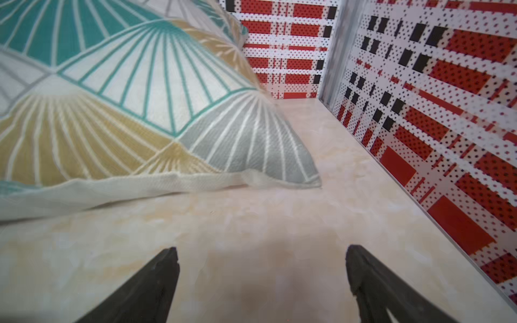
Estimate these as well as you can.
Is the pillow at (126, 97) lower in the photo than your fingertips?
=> no
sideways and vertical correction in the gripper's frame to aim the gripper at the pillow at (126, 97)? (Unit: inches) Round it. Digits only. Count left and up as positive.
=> +3, +3
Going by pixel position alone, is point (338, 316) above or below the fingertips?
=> below
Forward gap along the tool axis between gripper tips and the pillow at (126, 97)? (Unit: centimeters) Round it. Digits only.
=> 6
